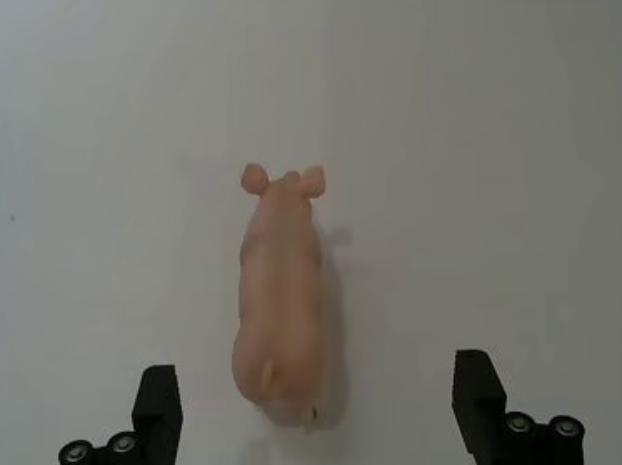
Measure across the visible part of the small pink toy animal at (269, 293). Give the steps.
Actual size ≈ 2.6 cm
Edges: (240, 292), (320, 296)
Size in pixels = √((320 − 240)² + (296 − 292)²) = 80 px
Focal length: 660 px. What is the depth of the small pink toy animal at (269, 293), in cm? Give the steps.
Depth = focal length × actual size / size in pixels = 660 × 2.6 / 80 = 21.4 cm
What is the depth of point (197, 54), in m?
0.340
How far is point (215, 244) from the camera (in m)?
0.274
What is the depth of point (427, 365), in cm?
24.1
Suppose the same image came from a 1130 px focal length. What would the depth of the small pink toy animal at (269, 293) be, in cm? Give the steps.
Depth = focal length × actual size / size in pixels = 1130 × 2.6 / 80 = 36.7 cm
